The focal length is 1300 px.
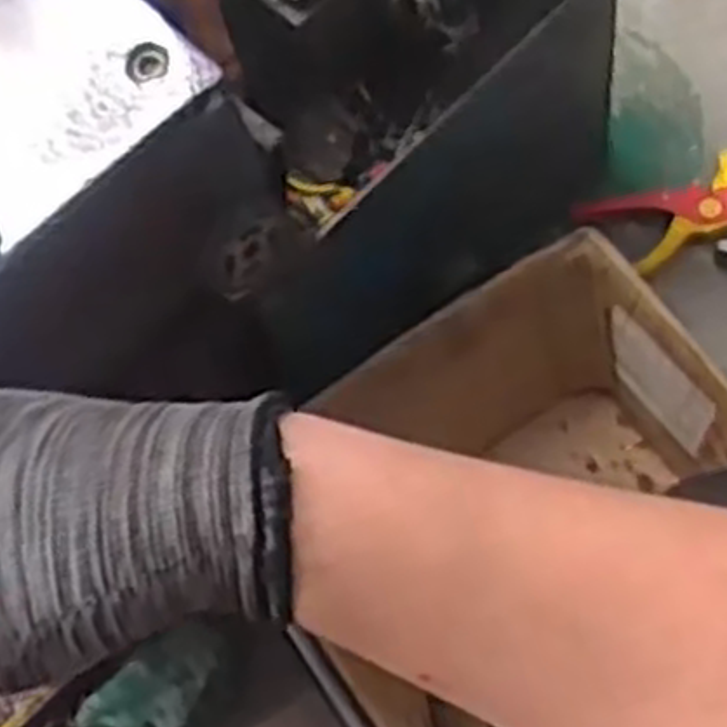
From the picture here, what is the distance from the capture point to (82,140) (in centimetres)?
59.9

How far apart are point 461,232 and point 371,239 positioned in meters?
0.102

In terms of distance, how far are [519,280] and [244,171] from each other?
0.259 m

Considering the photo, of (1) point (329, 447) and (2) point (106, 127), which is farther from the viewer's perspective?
(2) point (106, 127)

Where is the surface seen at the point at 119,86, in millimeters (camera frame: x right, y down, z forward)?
(-108, -125, 608)

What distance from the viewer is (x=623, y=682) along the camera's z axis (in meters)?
0.343

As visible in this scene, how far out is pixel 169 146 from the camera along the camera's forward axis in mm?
605

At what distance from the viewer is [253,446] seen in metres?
0.341

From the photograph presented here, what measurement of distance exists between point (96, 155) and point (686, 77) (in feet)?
2.137

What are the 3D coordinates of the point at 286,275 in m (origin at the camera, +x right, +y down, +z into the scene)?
(-0.044, -0.052, 0.785)

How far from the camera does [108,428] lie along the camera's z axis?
35.3 cm

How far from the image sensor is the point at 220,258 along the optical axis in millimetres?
674

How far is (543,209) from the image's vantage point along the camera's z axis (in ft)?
3.242

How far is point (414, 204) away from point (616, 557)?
501 mm

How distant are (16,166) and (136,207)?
5.3 centimetres

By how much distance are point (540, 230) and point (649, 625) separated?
68.4 cm

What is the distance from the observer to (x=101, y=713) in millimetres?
950

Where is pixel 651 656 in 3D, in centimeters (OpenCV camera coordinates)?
(7.7, 7.8, 34.0)

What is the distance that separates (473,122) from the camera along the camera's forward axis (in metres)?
0.818

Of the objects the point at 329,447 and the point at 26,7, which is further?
the point at 26,7
